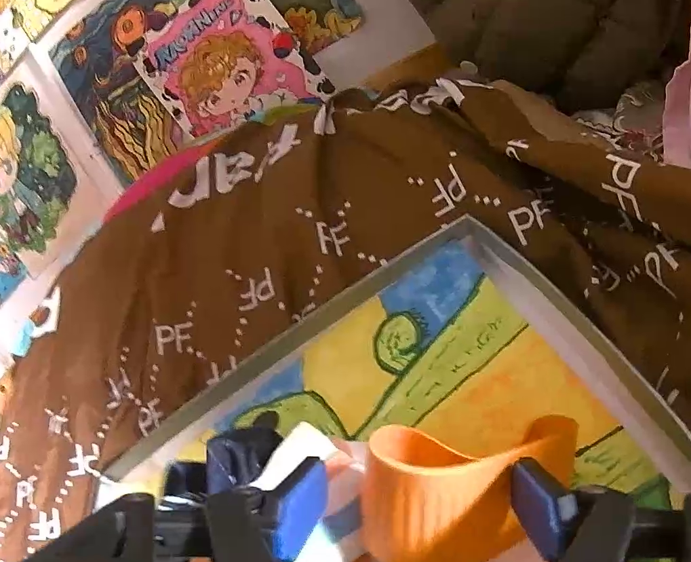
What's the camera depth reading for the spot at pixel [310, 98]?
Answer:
Around 84.6 centimeters
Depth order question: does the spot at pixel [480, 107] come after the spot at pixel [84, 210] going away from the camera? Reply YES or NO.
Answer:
NO
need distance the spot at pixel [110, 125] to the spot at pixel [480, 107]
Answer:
Around 75.8 centimeters
